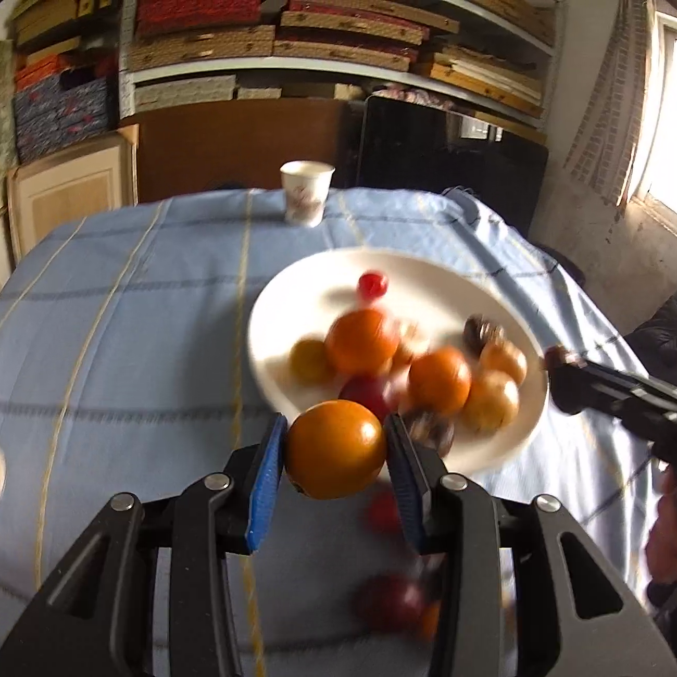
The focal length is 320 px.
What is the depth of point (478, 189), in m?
1.204
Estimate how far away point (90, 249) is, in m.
0.353
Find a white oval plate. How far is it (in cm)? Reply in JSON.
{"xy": [300, 304], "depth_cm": 28.7}
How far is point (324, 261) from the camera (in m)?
0.312
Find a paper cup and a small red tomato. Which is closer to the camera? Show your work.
Paper cup: at (305, 179), depth ≈ 38.4 cm
Small red tomato: at (372, 285), depth ≈ 30.1 cm
Comparison: 30.1 < 38.4
Closer: small red tomato
